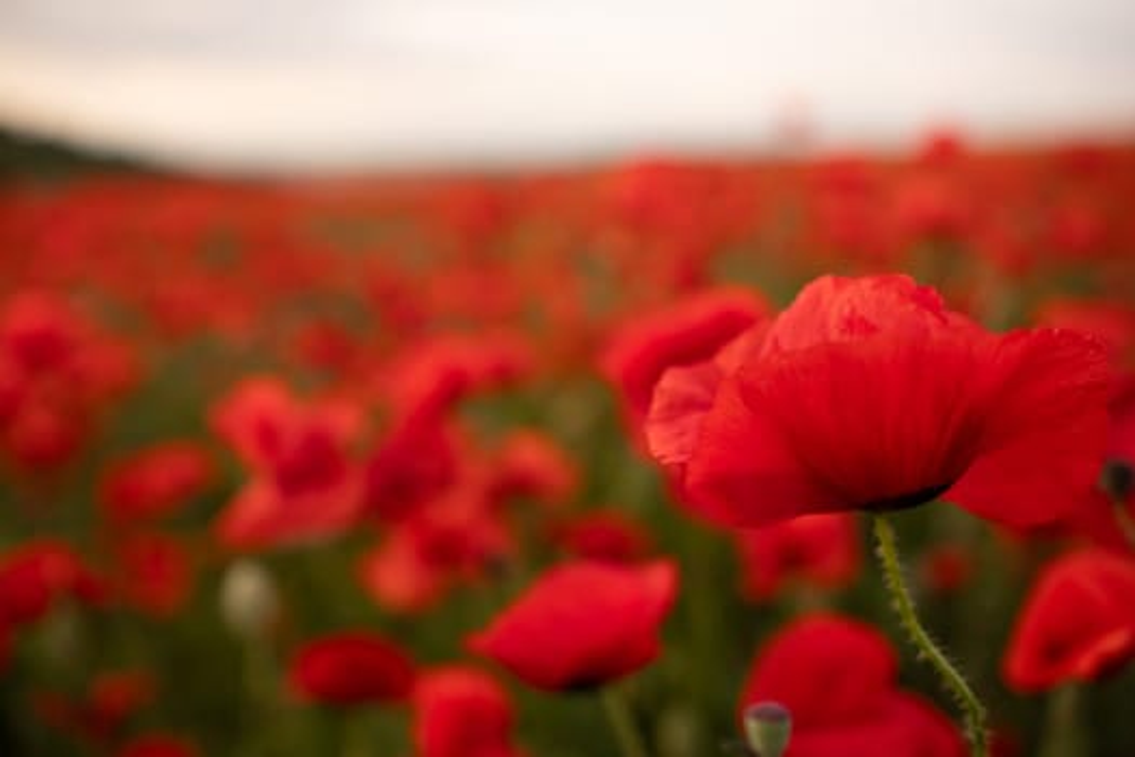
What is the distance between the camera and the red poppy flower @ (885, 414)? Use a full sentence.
The scene depth at the red poppy flower @ (885, 414) is 10.0 inches.

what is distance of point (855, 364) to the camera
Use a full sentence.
In this image, the depth of point (855, 364) is roughly 9.8 inches.

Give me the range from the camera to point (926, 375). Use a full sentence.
The distance from the camera to point (926, 375) is 9.9 inches.

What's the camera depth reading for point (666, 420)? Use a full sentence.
Point (666, 420) is at a depth of 10.8 inches.

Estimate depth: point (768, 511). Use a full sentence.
Point (768, 511) sits 10.3 inches from the camera.

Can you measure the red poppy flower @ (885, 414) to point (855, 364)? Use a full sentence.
Point (855, 364) lies at a distance from the red poppy flower @ (885, 414) of about 0.4 inches.

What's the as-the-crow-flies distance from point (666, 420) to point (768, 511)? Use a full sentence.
Point (666, 420) and point (768, 511) sit about 0.9 inches from each other.

